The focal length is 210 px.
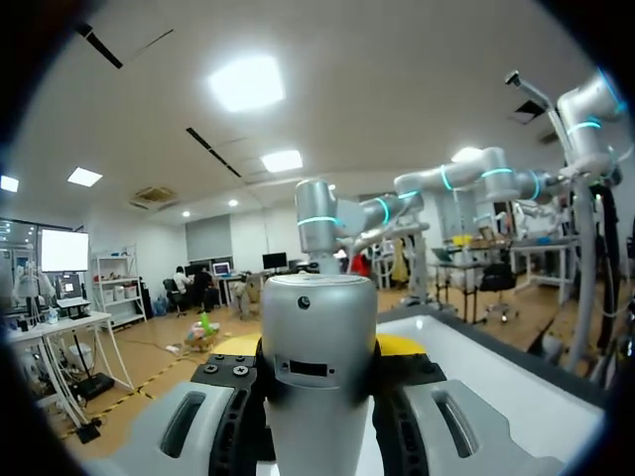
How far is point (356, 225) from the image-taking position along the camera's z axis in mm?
594

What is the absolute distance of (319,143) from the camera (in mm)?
2855

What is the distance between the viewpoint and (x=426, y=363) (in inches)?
2.68

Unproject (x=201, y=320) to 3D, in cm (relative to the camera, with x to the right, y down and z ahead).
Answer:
(-154.6, 96.9, 225.5)

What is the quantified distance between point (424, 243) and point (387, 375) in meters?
2.451

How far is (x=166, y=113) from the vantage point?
1393mm

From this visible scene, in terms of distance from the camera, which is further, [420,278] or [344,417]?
[420,278]

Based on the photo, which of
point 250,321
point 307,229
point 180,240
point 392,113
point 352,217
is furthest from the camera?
point 180,240

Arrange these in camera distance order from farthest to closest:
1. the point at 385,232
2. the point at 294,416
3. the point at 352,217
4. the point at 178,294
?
the point at 178,294 > the point at 385,232 > the point at 352,217 > the point at 294,416

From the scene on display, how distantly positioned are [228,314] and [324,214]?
398.7 centimetres

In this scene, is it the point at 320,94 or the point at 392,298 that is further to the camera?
the point at 392,298

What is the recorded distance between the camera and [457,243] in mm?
4203

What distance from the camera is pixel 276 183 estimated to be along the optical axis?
13.524 ft

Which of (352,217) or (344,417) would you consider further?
(352,217)

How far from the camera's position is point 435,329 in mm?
536

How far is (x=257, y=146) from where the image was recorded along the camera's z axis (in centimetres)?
265.0

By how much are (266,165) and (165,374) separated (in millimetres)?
3290

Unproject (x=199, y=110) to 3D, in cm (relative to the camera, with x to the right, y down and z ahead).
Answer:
(-128.3, -141.4, 158.5)

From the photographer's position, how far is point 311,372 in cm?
7.0

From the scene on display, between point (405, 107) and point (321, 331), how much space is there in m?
2.819

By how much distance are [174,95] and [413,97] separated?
255.9cm

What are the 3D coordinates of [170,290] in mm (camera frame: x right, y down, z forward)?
(-3741, 1099, 4096)

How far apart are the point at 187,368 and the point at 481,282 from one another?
3.441m
